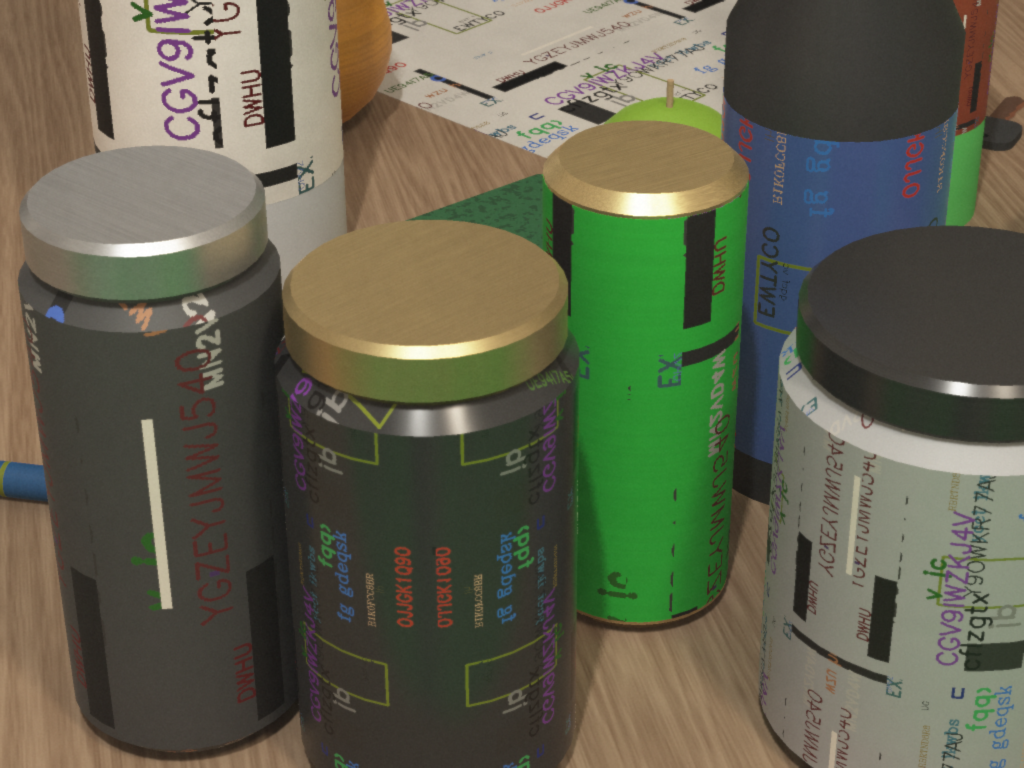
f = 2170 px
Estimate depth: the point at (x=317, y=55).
740mm
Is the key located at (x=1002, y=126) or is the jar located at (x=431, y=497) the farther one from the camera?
The key
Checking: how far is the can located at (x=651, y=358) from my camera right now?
558mm
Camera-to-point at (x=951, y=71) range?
597mm
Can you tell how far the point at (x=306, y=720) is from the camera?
545mm
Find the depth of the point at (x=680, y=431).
571mm
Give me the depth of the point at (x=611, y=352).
559mm
